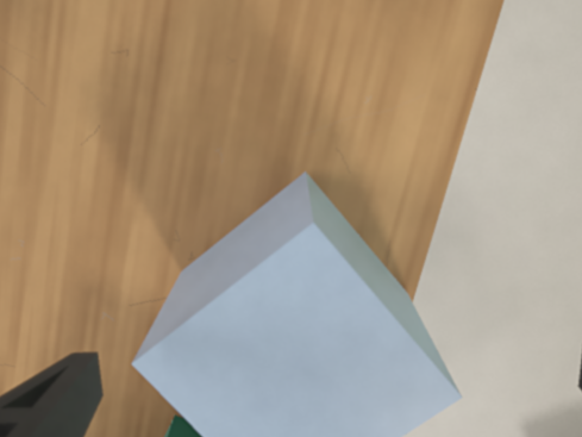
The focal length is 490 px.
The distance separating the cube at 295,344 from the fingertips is 0.6 in.
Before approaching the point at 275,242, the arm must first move 0.4 in left and 0.7 in up.
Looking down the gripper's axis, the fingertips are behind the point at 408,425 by 0.5 in.
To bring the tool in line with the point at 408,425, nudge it right.
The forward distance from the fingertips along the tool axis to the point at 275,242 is 0.8 in.
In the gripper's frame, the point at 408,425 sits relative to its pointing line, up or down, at 0.9 in down.
